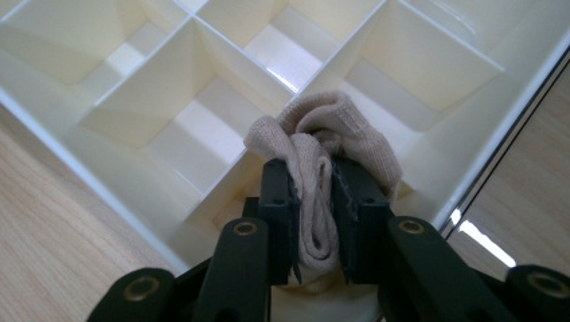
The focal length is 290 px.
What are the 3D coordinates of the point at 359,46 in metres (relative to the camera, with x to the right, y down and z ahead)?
(0.038, -0.058, 0.145)

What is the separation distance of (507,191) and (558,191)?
0.090 ft

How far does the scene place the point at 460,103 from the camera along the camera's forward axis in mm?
141

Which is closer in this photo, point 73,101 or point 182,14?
point 182,14

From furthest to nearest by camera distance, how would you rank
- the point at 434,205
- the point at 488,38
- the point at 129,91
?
the point at 488,38, the point at 129,91, the point at 434,205

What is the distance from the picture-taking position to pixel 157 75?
129 mm

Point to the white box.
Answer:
(121, 183)

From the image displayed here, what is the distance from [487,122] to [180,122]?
0.459ft

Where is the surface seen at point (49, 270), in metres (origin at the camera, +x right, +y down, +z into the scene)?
(-0.118, 0.055, 0.146)

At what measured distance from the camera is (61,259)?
0.147 meters

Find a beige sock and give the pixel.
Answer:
[323, 146]

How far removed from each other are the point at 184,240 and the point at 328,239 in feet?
0.151

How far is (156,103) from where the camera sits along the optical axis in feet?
0.464

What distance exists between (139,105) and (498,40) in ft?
0.630

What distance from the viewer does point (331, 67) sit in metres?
0.128

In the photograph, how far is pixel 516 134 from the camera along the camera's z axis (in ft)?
0.524

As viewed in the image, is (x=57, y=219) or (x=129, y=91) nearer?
(x=129, y=91)

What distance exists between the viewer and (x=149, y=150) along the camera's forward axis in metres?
0.157

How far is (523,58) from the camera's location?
4.33 inches
